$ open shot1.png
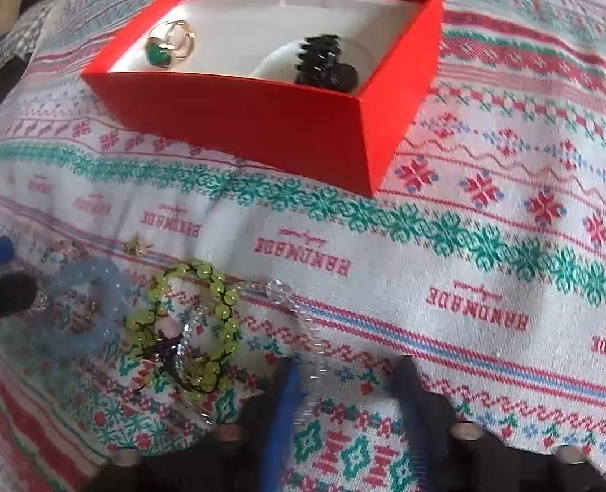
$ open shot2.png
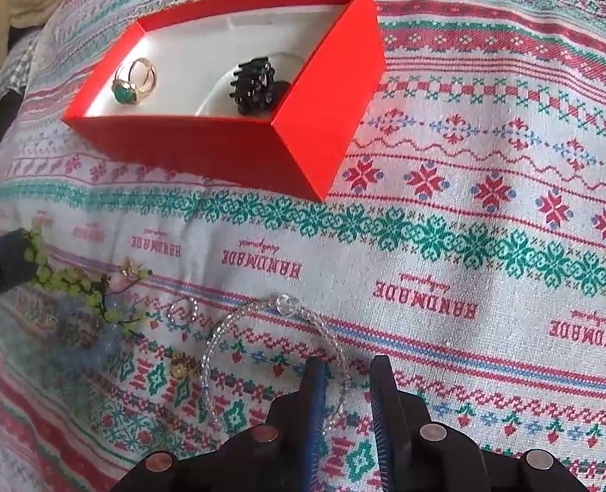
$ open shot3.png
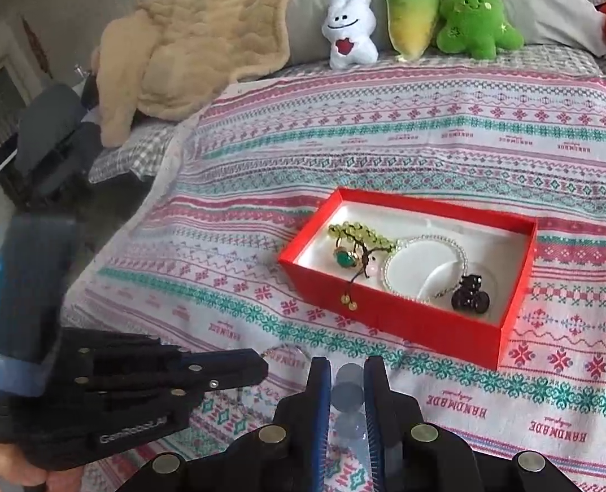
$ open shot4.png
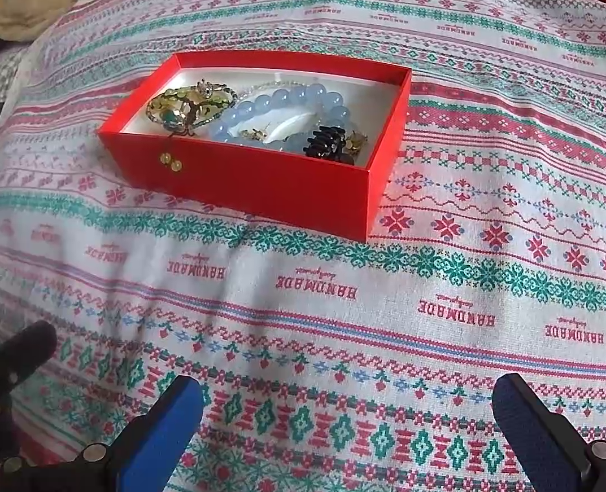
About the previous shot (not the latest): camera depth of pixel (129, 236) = 55.7 cm
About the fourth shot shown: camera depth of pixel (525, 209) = 17.7 cm
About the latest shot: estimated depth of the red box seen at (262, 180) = 17.1 cm
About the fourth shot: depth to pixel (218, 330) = 17.0 cm
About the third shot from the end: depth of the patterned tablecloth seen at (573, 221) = 11.0 cm
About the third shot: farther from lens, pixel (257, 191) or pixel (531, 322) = pixel (257, 191)
